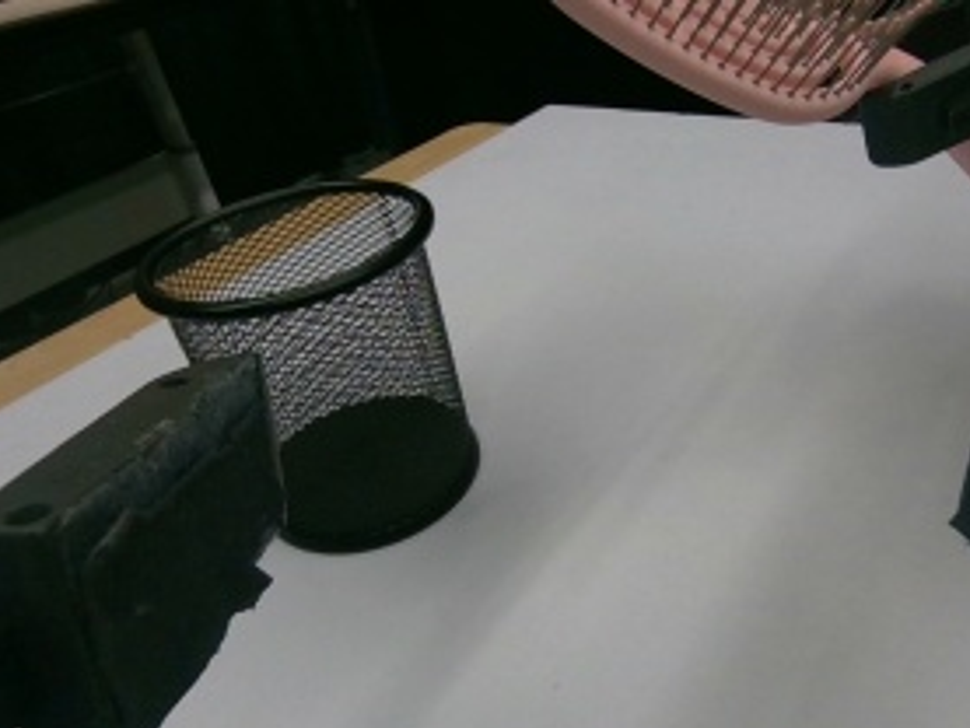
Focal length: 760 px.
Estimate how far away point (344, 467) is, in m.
0.244
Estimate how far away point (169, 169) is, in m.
1.692
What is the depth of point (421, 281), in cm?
23.6
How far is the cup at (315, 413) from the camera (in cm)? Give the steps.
Real size ~ 12.3 cm
Edge pixels: (274, 195), (342, 549)
Apparent size = sqrt((342 - 274)**2 + (549 - 195)**2) = 360 px
Depth = focal length * real size / apparent size = 760 * 12.3 / 360 = 26.0 cm
